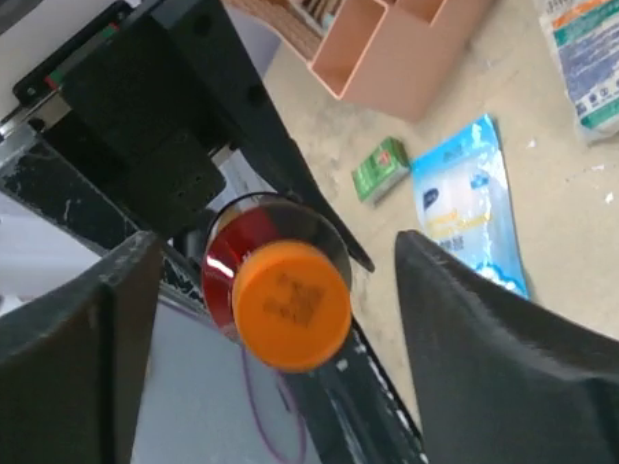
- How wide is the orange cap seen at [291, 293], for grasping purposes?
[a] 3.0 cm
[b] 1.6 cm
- a
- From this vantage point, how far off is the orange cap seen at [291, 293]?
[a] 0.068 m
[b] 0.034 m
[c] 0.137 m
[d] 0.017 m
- c
